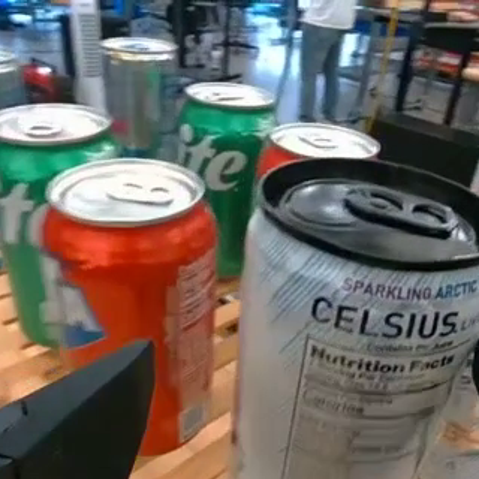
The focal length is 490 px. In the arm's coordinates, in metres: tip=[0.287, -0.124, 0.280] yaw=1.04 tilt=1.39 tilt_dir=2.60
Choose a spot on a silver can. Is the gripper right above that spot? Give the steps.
Silver can: at (139, 57)
Spot straight below the gripper: (322, 355)
Error right in the picture: about -0.109 m
Error up in the picture: about 0.286 m
Picture right, in the arm's axes = (cos(yaw), sin(yaw)) = (cos(1.04), sin(1.04)) = (0.506, 0.862)
Picture up, in the arm's axes = (-sin(yaw), cos(yaw)) = (-0.862, 0.506)
Move = error right * picture right + error up * picture up = -0.109 * (0.506, 0.862) + 0.286 * (-0.862, 0.506) = (-0.302, 0.051) m
Target = tip + move = (0.287, -0.124) + (-0.302, 0.051) = (-0.015, -0.073) m
Length of the move = sqrt((-0.302)^2 + 0.051^2) = 0.306 m
Lined up (within 0.02 m)? 0.306 >= 0.02, so no
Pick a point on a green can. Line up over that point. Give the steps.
Green can: at (226, 120)
Spot straight below the gripper: (322, 355)
Error right in the picture: about -0.040 m
Error up in the picture: about 0.208 m
Picture right, in the arm's axes = (cos(yaw), sin(yaw)) = (cos(1.04), sin(1.04)) = (0.506, 0.862)
Picture up, in the arm's axes = (-sin(yaw), cos(yaw)) = (-0.862, 0.506)
Move = error right * picture right + error up * picture up = -0.040 * (0.506, 0.862) + 0.208 * (-0.862, 0.506) = (-0.200, 0.071) m
Target = tip + move = (0.287, -0.124) + (-0.200, 0.071) = (0.087, -0.053) m
Length of the move = sqrt((-0.200)^2 + 0.071^2) = 0.212 m
Lined up already (within 0.02 m)? 0.212 >= 0.02, so no
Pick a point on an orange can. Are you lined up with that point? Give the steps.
Orange can: at (300, 141)
Spot straight below the gripper: (322, 355)
Error right in the picture: about 0.001 m
Error up in the picture: about 0.164 m
Picture right, in the arm's axes = (cos(yaw), sin(yaw)) = (cos(1.04), sin(1.04)) = (0.506, 0.862)
Picture up, in the arm's axes = (-sin(yaw), cos(yaw)) = (-0.862, 0.506)
Move = error right * picture right + error up * picture up = 0.001 * (0.506, 0.862) + 0.164 * (-0.862, 0.506) = (-0.141, 0.084) m
Target = tip + move = (0.287, -0.124) + (-0.141, 0.084) = (0.146, -0.040) m
Length of the move = sqrt((-0.141)^2 + 0.084^2) = 0.164 m
Lined up (within 0.02 m)? 0.164 >= 0.02, so no
